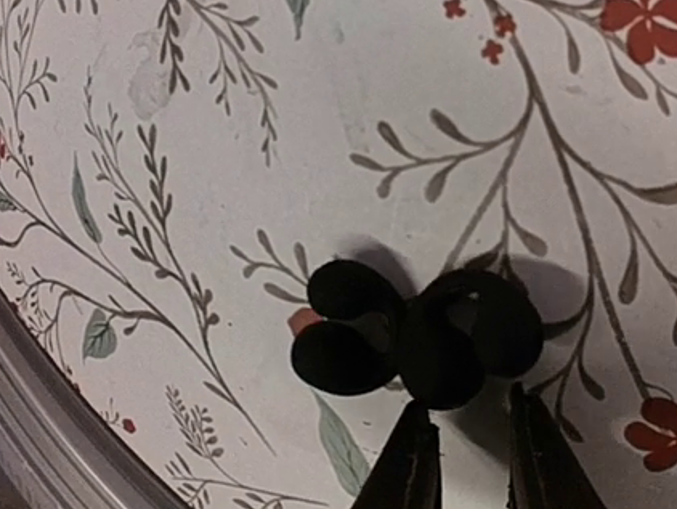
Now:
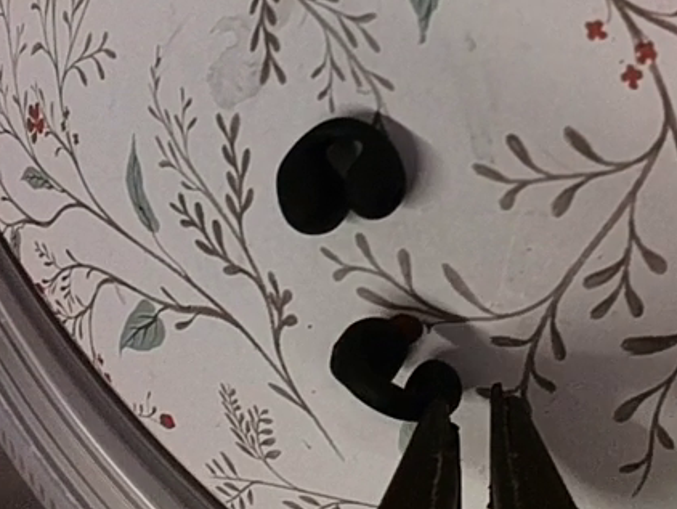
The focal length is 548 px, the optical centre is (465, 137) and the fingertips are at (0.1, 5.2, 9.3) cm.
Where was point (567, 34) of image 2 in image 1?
[427, 15]
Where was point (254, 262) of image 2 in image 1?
[178, 264]
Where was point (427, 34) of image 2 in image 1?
[302, 30]
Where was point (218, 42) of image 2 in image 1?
[135, 57]
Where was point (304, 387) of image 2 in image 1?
[232, 384]
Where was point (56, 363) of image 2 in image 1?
[36, 377]
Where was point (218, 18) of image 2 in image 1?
[134, 35]
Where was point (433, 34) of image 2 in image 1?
[307, 29]
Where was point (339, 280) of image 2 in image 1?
[248, 276]
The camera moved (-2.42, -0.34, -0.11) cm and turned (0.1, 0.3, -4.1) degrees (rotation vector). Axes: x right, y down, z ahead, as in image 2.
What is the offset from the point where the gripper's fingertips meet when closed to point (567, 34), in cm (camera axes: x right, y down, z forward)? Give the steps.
Same point in image 1: (427, 15)
Lens distortion: small
With the camera's turn undone = (427, 15) rotated by (-0.1, -0.3, 4.1) degrees = (433, 13)
Shift in x = 433 - 567 = -134 px
Pixels from centre = 433 - 465 = -32 px
Depth = (focal length · move right - pixels from centre · move ahead) / shift = (548 · (-2.42) - (-32) · (-0.11)) / (-134) = (-1326.16 - 3.52) / (-134) = -1329.68 / (-134) = 9.9 cm
Right of the camera = (x - centre x) · depth / focal length = (567 - 465) · 9.9 / 548 = 1.8 cm
Down from the camera = (y - centre y) · depth / focal length = (34 - 137) · 9.9 / 548 = -1.9 cm
From the fingertips = (right, down, depth) - fingertips = (1.8, -1.9, 9.9) - (0.1, 5.2, 9.3) = (1.7, -7.1, 0.6) cm
Between the fingers? no
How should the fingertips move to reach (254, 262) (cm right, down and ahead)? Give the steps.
Same point in image 1: (178, 264)
Lens distortion: too large to triangulate
Depth by eye ≈ 12.5 cm
Right of the camera ≈ -5.2 cm
Down from the camera ≈ 3.0 cm
From the fingertips = (right, down, depth) - fingertips = (-5.2, 3.0, 12.5) - (0.1, 5.2, 9.3) = (-5.3, -2.2, 3.2) cm
Between the fingers? no
